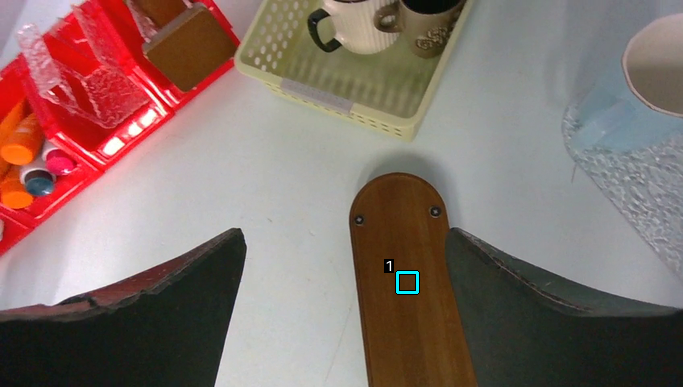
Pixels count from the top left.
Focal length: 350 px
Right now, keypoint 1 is 21.4 cm from the gripper tips.
